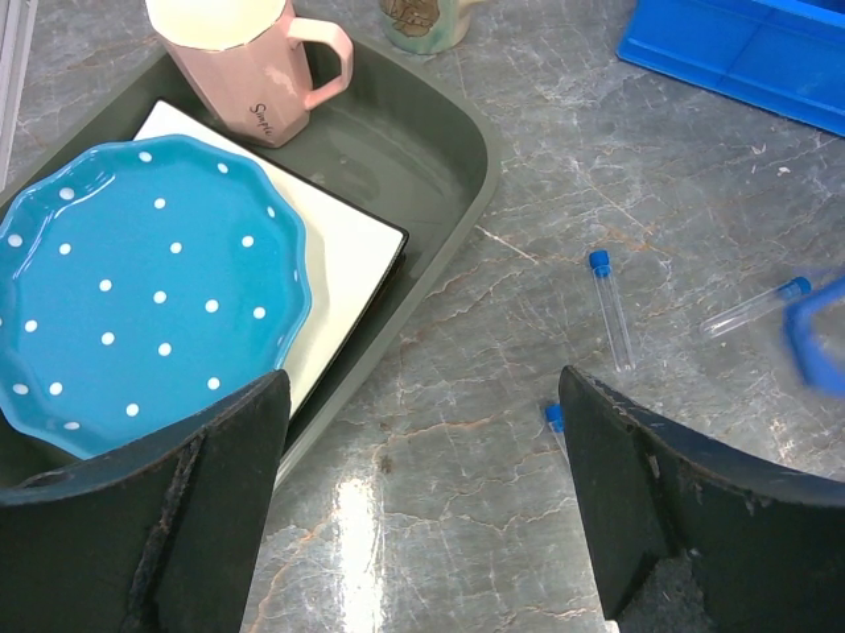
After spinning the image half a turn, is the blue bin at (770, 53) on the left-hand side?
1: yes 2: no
1
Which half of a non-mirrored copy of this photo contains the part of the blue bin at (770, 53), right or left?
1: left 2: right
2
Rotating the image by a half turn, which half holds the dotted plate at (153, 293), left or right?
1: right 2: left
1
